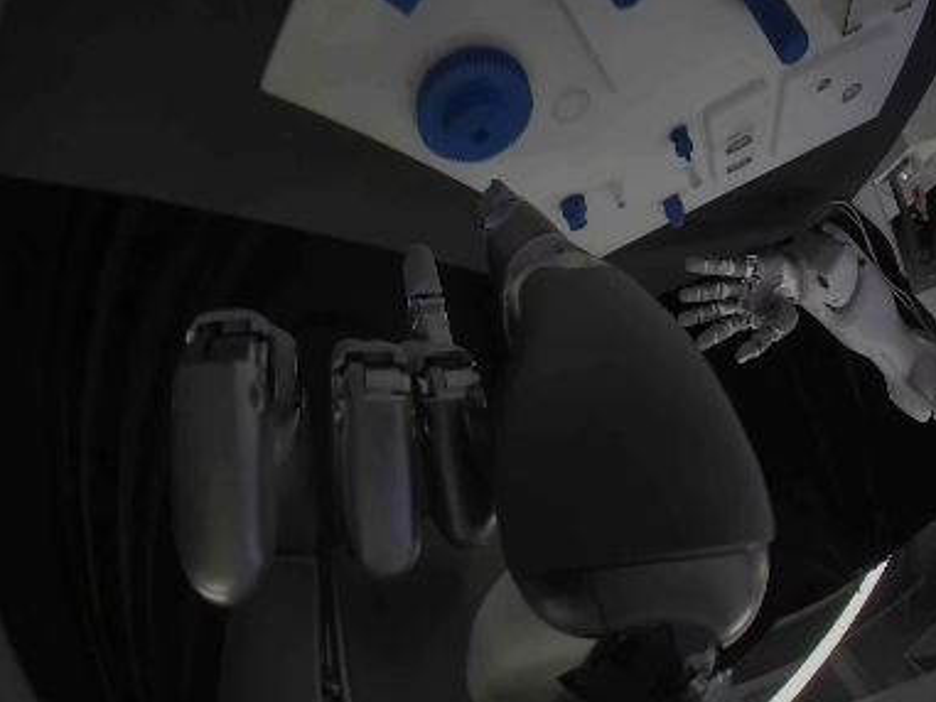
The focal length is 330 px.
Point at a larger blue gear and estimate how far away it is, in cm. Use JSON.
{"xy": [472, 101], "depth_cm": 14.0}
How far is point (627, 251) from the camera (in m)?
0.430
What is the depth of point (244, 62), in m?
0.105
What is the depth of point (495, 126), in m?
0.155
